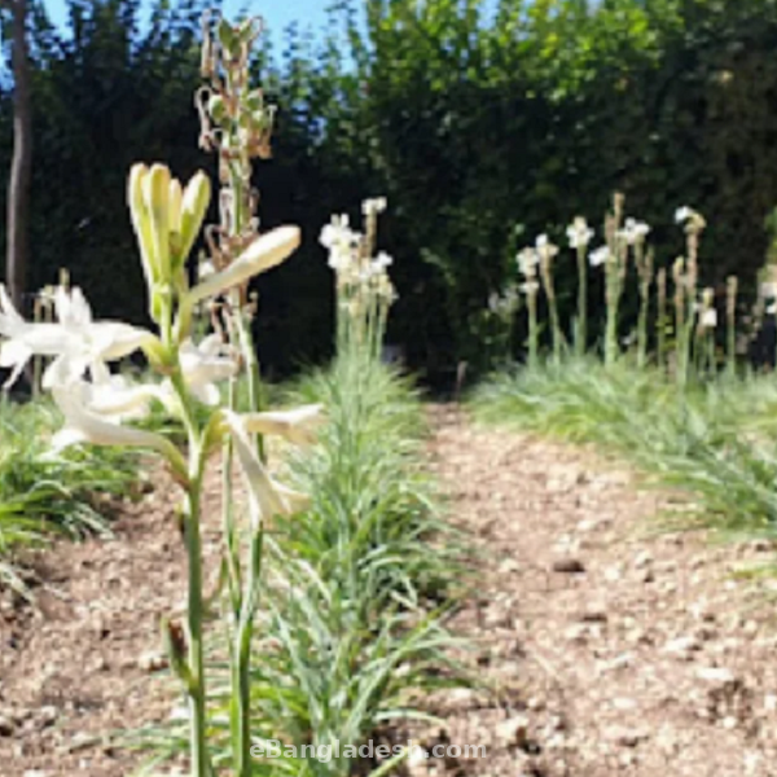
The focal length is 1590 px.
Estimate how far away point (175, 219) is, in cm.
56.0
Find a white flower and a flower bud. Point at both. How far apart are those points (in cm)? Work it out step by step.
White flower: pixel (60, 338), depth: about 56.5 cm
Flower bud: pixel (192, 214), depth: about 56.2 cm
Difference across the image: about 6.4 cm
Depth difference = 56.5 - 56.2 = 0.3 cm
Distance = sqrt(difference across the image^2 + depth difference^2) = sqrt(6.4^2 + 0.3^2) = 6.4 cm
